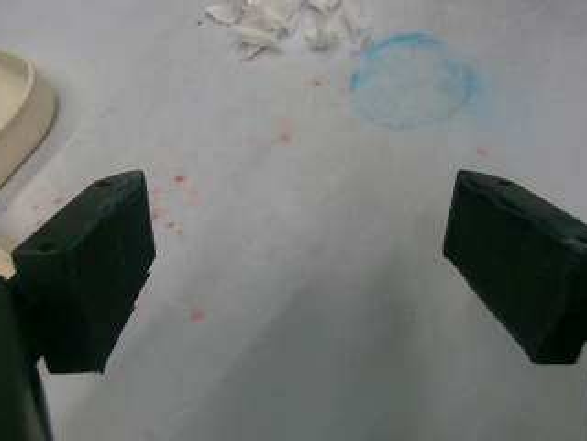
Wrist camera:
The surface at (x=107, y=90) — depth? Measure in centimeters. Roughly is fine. Estimated at 20 cm.
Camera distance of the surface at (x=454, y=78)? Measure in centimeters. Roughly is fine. Approximately 15 cm.
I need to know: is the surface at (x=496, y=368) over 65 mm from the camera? yes
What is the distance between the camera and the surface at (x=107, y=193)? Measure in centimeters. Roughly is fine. Somewhere near 9 cm.
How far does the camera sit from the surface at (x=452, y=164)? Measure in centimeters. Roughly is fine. I'd say 14 cm.
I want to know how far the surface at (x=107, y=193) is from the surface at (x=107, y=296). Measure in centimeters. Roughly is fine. Approximately 2 cm.
